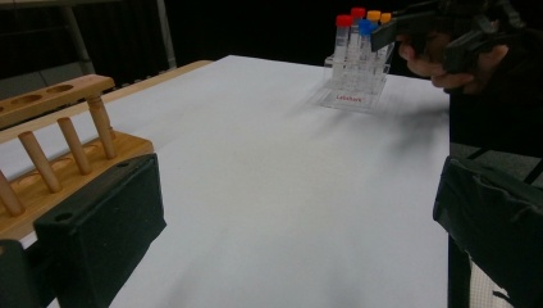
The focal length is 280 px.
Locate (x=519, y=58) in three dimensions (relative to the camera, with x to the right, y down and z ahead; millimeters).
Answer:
(288, -112, 321)

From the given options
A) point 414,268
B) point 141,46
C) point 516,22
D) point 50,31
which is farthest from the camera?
point 141,46

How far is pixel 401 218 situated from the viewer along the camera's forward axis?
0.24m

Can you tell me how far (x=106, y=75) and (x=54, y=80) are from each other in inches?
27.32

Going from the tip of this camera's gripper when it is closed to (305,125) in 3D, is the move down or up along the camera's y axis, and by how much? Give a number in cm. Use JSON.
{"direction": "up", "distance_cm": 4.8}

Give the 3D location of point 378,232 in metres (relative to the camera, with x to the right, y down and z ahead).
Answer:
(0.086, 0.063, 0.224)

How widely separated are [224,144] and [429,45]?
289 mm

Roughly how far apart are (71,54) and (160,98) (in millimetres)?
1750

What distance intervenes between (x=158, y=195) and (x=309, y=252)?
155mm

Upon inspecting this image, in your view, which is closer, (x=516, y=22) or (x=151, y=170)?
(x=151, y=170)

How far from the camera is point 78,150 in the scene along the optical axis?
25.7cm

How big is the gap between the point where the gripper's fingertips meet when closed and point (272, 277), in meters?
0.11

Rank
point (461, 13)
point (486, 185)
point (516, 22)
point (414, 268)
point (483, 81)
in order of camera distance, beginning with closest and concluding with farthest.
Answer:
1. point (486, 185)
2. point (414, 268)
3. point (516, 22)
4. point (461, 13)
5. point (483, 81)

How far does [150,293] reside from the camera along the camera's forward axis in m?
0.18

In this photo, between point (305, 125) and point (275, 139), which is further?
point (305, 125)

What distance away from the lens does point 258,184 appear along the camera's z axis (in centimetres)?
27.8

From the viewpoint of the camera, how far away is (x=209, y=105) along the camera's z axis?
0.45m

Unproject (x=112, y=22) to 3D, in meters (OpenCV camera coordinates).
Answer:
(-1.208, -1.000, 2.091)

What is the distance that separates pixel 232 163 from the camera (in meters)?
0.31

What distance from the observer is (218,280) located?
0.19 meters

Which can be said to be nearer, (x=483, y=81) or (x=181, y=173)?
(x=181, y=173)

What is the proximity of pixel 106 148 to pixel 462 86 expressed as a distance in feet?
1.42

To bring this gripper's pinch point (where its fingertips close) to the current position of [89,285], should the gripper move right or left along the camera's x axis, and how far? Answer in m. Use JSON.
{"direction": "left", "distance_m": 0.047}

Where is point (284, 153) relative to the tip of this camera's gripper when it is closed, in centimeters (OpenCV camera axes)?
(0.6, -0.9, 21.3)

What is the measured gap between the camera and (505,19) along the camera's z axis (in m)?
0.28

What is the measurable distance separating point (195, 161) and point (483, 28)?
0.32m

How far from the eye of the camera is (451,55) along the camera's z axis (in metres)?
0.25
